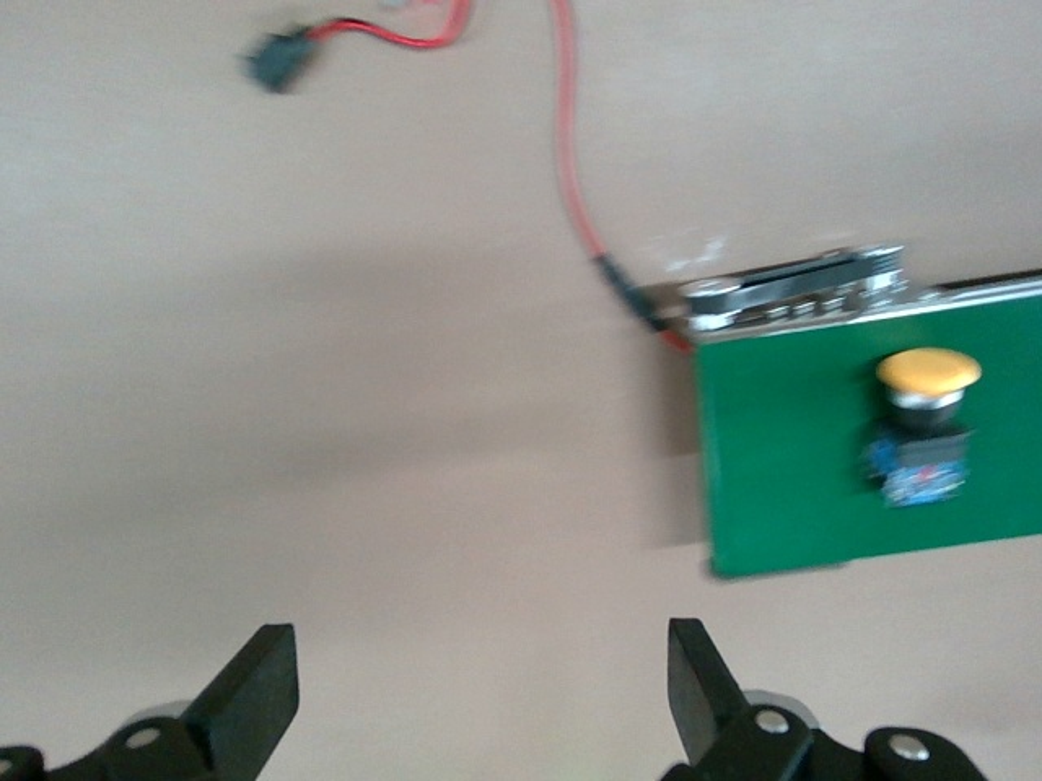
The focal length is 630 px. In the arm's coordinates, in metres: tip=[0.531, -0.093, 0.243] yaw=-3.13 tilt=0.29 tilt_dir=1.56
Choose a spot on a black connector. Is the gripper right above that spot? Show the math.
Black connector: at (277, 64)
Spot straight below the gripper: (510, 348)
Error right in the image ≈ -0.118 m
Error up in the image ≈ 0.161 m
Image right, in the arm's axes = (cos(yaw), sin(yaw)) = (cos(-3.13), sin(-3.13)) = (-1.000, -0.012)
Image up, in the arm's axes = (-sin(yaw), cos(yaw)) = (0.012, -1.000)
Move = error right × image right + error up × image up = -0.118 × (-1.000, -0.012) + 0.161 × (0.012, -1.000) = (0.120, -0.160) m
New position = tip + move = (0.531, -0.093) + (0.120, -0.160) = (0.651, -0.253) m
Distance to move = √(0.120² + (-0.160)²) = 0.200 m
Lined up (within 0.02 m)? 0.200 ≥ 0.02, so no
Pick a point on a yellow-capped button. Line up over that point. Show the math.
Yellow-capped button: at (928, 370)
Spot straight below the gripper: (510, 348)
Error right in the image ≈ 0.214 m
Error up in the image ≈ 0.011 m (measured in the arm's xy plane; from this camera angle, the point appears below the landing spot)
Image right, in the arm's axes = (cos(yaw), sin(yaw)) = (cos(-3.13), sin(-3.13)) = (-1.000, -0.012)
Image up, in the arm's axes = (-sin(yaw), cos(yaw)) = (0.012, -1.000)
Move = error right × image right + error up × image up = 0.214 × (-1.000, -0.012) + 0.011 × (0.012, -1.000) = (-0.214, -0.014) m
New position = tip + move = (0.531, -0.093) + (-0.214, -0.014) = (0.317, -0.107) m
Distance to move = √((-0.214)² + (-0.014)²) = 0.214 m
Lined up before the move (within 0.02 m)? 0.214 ≥ 0.02, so no
